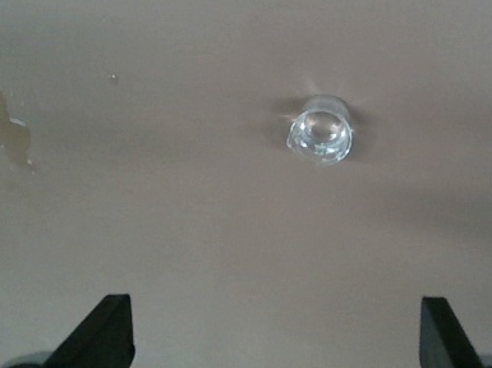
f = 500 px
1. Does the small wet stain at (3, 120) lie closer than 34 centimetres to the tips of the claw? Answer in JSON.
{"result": false}
